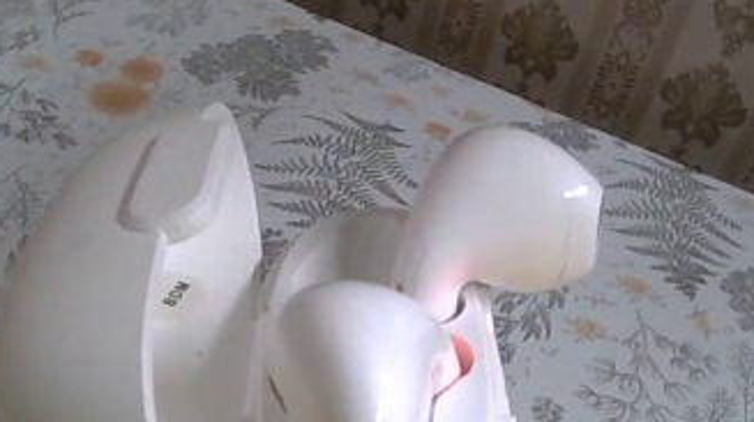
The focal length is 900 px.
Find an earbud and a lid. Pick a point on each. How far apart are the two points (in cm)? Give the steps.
Earbud: at (503, 217), depth ≈ 7.9 cm
Lid: at (123, 328), depth ≈ 6.8 cm
Difference in the image plane ≈ 3.2 cm
Depth difference = 7.9 - 6.8 = 1.1 cm
Distance = √(difference in the image plane² + depth difference²) = √(3.2² + 1.1²) = 3.4 cm
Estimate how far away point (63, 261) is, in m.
0.072
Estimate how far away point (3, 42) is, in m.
0.629
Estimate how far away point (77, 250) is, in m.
0.072
